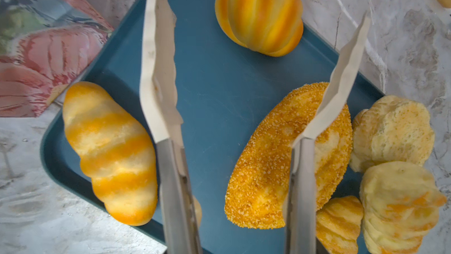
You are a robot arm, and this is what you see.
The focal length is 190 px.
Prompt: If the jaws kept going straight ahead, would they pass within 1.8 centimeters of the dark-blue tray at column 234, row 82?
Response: nope

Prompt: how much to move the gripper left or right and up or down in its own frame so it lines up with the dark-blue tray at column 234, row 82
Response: left 1.1 centimeters and up 3.8 centimeters

